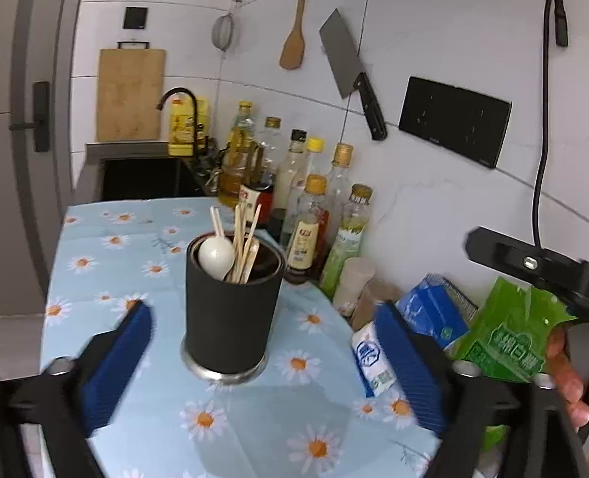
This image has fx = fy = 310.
The estimated distance from the white spoon at (217,257) to the daisy tablecloth at (144,268) is twenty-five centimetres.
The front-to-back separation from the black holder at (233,305) back to the white spoon at (217,257) is five centimetres.
Point (113,384) is at a depth of seven centimetres.
The range from the camera to point (293,335) is forty-six centimetres.
From the viewpoint of this photo, the cleaver at (352,72) is fifty centimetres away.
As far as I can tell, the daisy tablecloth at (144,268) is fifty-one centimetres from the camera.
Measured from the camera, the cutting board at (130,95) is ninety-five centimetres away.
